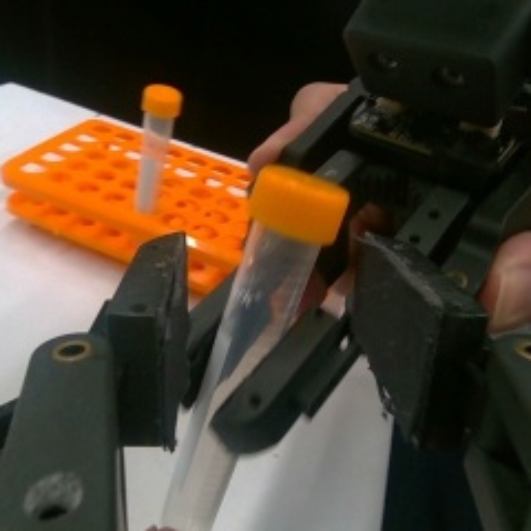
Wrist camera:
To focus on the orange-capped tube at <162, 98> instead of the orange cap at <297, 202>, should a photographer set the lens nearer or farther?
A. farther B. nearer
A
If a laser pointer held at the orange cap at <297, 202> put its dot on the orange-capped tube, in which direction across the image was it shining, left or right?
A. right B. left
B
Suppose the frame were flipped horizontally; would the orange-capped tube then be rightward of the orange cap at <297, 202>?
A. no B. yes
B
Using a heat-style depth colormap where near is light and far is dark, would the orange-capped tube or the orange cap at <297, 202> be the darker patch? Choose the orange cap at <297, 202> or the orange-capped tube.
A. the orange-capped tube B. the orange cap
A
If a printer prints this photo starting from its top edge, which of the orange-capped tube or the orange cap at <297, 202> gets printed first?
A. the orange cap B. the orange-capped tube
B
